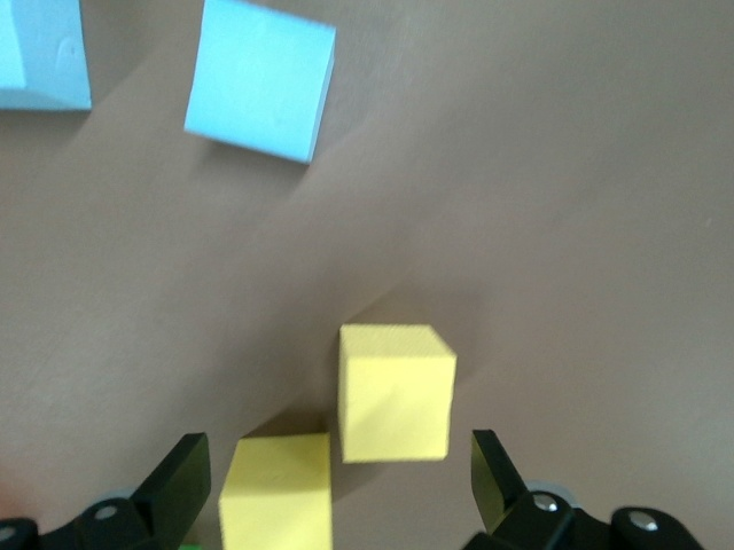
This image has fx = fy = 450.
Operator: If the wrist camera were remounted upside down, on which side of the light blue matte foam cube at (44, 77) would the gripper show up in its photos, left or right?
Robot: left
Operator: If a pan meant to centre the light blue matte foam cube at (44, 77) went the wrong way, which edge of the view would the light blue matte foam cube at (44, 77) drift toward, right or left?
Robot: left
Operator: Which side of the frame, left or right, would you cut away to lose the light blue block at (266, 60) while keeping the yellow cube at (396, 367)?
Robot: left
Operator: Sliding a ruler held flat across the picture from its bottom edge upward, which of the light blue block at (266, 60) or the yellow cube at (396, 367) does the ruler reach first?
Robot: the yellow cube
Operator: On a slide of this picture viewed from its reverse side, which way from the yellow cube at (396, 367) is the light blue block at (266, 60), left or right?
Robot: right
